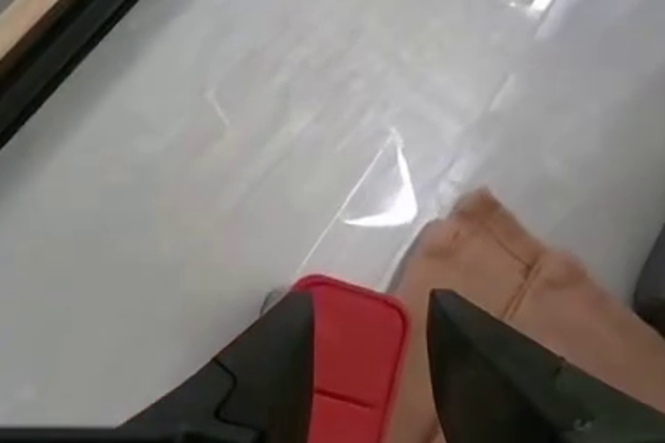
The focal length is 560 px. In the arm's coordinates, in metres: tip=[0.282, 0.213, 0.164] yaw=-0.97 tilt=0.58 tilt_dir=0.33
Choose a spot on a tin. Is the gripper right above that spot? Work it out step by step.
Tin: at (348, 374)
Going straight down, the gripper lands at: (286, 333)
Gap right in the image ≈ 0.014 m
Gap up in the image ≈ -0.016 m
Image right, in the arm's axes = (cos(yaw), sin(yaw)) = (cos(-0.97), sin(-0.97)) = (0.565, -0.825)
Image up, in the arm's axes = (-sin(yaw), cos(yaw)) = (0.825, 0.565)
Move = gap right × image right + gap up × image up = 0.014 × (0.565, -0.825) + (-0.016) × (0.825, 0.565) = (-0.005, -0.021) m
New position = tip + move = (0.282, 0.213) + (-0.005, -0.021) = (0.277, 0.192) m
Distance to move = √((-0.005)² + (-0.021)²) = 0.022 m
Lined up (within 0.02 m)? 0.022 ≥ 0.02, so no
